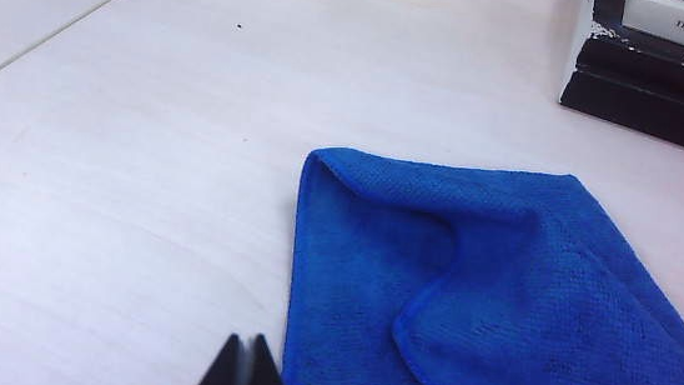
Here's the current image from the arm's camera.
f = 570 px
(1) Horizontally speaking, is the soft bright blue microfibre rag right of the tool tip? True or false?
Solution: True.
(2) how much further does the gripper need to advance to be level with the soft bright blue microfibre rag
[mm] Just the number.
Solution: 101
